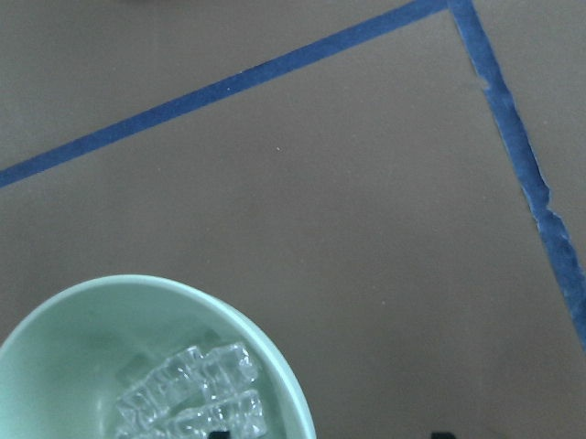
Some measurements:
<question>How far does the ice at <193, 398> lie from the point of view of this shot? Measure in inches. Just the number.</question>
<answer>7.2</answer>
<question>Depth to the bowl at <55, 351>, please. Measure in inches. Just the number.</question>
<answer>6.6</answer>
<question>Distance of the spot at <382, 387> from the lens? Measure in inches. Just the number.</question>
<answer>7.0</answer>
<question>Tell me the distance between the ice at <193, 398> and the spot at <320, 69>. Measure in inches. Just the number.</question>
<answer>6.3</answer>
<question>The spot at <320, 69> — depth? Measure in inches. Just the number.</question>
<answer>8.0</answer>
